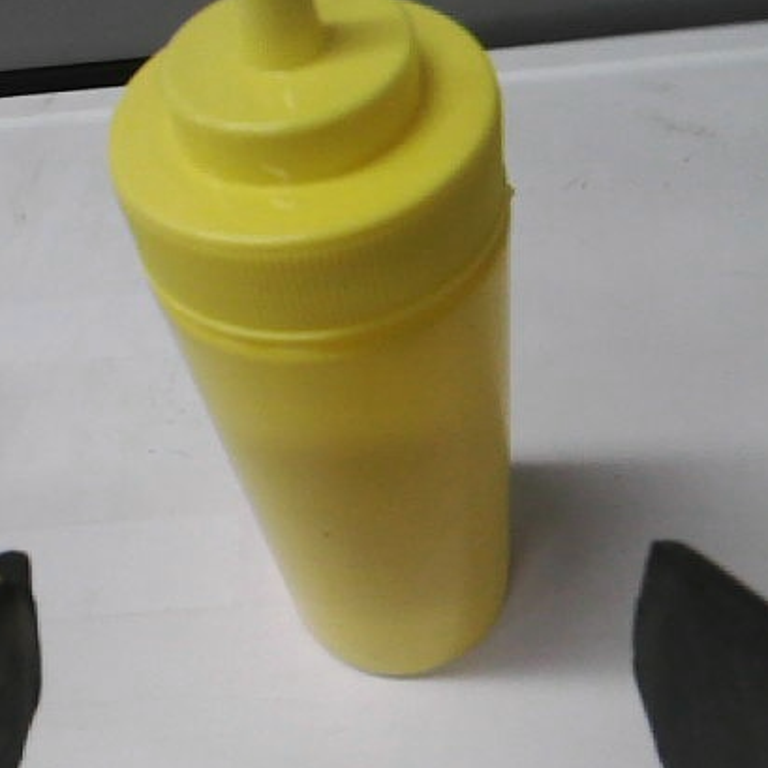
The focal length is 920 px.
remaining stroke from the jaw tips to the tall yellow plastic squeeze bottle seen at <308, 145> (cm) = 3
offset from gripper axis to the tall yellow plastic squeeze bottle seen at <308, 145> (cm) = left 1, then up 5
